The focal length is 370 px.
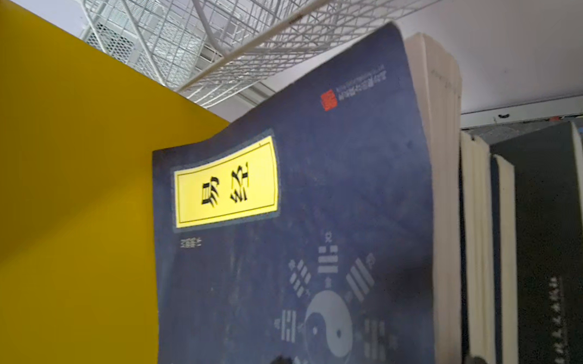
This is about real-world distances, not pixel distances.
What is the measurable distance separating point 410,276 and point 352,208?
0.026 meters

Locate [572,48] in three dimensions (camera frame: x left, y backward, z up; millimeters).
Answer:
(-264, -291, 119)

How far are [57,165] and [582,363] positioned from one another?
24.7 cm

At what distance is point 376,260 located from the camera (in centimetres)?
10.0

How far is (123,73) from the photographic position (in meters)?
0.247

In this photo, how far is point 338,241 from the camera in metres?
0.112

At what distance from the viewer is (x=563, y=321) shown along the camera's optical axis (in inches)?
3.87

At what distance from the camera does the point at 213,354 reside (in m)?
0.177

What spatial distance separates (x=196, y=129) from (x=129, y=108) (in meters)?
0.039

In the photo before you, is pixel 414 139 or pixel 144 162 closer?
pixel 414 139

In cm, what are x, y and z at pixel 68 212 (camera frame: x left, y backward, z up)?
(11.1, -22.2, -1.4)

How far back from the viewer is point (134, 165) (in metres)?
0.242

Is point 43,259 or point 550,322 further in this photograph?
point 43,259

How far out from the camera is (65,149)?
0.226m

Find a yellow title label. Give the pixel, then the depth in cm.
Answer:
(224, 183), 17.4 cm

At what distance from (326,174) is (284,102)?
0.118ft

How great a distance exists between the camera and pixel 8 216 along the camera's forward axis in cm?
21.0
